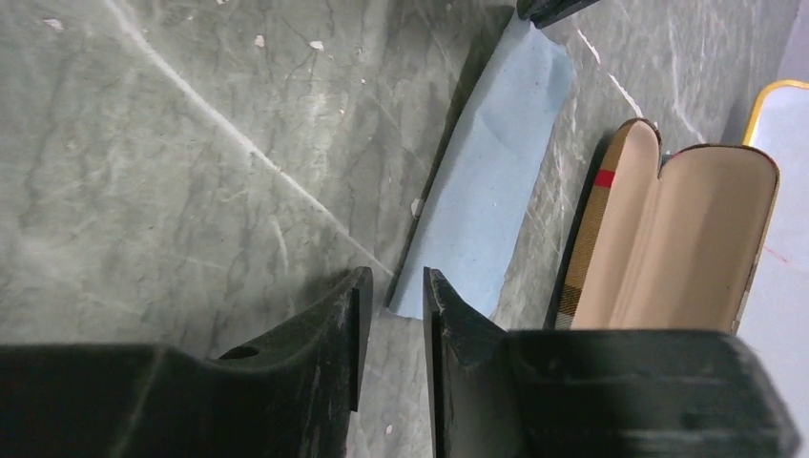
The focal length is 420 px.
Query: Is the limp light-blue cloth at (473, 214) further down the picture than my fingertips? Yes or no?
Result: no
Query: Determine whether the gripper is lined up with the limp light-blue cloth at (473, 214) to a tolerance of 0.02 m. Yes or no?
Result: no
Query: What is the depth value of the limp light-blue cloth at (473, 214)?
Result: around 0.184 m
